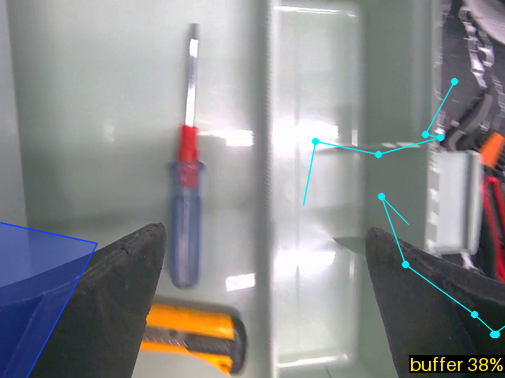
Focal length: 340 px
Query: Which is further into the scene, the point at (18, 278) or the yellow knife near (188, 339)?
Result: yellow knife near (188, 339)
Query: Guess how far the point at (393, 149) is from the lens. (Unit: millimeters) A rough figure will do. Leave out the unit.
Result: 309
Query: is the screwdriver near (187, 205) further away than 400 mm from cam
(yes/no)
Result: No
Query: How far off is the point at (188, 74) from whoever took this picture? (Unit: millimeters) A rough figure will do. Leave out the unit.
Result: 215
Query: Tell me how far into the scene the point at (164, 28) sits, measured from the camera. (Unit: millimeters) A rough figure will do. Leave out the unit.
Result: 211
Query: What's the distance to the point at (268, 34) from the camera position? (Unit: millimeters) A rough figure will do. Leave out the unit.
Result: 198
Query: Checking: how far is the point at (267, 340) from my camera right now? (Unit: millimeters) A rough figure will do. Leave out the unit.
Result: 215
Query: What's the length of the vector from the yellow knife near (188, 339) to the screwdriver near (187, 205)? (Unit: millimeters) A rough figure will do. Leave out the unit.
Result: 88
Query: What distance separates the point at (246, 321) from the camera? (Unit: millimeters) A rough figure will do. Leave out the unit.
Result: 235
